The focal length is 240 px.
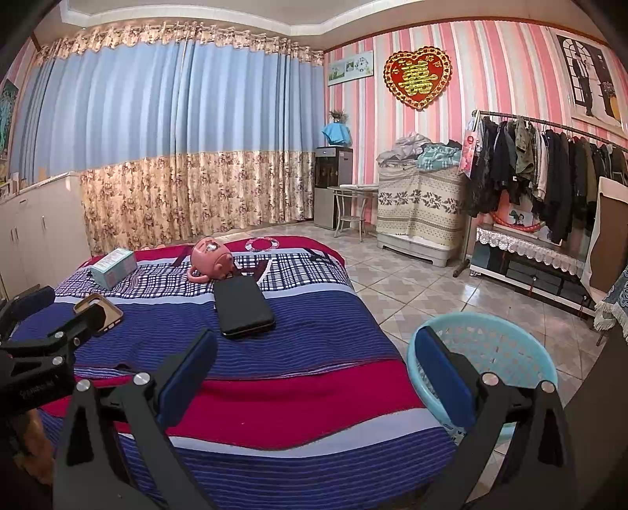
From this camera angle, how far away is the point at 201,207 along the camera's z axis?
7.770 feet

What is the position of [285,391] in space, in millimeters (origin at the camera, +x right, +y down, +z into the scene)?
(-30, 138, 222)

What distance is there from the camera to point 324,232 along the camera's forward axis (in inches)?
110.06

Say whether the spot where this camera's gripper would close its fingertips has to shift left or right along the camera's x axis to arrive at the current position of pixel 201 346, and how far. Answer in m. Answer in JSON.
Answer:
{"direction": "left", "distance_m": 0.045}

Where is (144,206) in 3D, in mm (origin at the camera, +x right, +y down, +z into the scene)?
(-1699, -511, 1937)

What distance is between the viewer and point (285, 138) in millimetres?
2703

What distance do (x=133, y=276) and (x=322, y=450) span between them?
51.3cm

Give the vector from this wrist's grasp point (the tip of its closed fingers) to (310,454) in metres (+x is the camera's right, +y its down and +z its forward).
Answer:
(-0.005, 0.136, 0.031)

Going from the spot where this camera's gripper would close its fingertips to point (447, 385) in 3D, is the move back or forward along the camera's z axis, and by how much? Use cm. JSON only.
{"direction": "back", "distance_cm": 5.8}

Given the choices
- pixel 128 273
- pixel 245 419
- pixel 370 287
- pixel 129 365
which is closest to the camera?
pixel 245 419

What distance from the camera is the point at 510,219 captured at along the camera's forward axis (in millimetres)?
1595

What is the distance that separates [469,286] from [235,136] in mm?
2689

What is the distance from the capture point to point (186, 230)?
2.322 meters

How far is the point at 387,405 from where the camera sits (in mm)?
203

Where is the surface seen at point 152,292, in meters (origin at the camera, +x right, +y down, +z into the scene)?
(-0.325, 0.069, 0.404)

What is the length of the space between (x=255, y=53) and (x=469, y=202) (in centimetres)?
281.5

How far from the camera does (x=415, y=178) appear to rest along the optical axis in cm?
181.7

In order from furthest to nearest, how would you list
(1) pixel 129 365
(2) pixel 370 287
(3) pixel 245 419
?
(2) pixel 370 287
(1) pixel 129 365
(3) pixel 245 419

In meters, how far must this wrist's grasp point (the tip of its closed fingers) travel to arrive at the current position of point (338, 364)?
0.159

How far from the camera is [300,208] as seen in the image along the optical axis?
3138 mm

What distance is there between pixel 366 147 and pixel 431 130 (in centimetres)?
87.6

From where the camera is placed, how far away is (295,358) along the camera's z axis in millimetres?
273

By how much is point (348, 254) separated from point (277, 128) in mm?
1782

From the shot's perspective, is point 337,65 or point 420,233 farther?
point 337,65

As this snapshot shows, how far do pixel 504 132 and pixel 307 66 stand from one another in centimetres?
265.1

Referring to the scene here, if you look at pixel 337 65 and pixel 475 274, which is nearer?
pixel 475 274

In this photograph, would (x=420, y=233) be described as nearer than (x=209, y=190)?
Yes
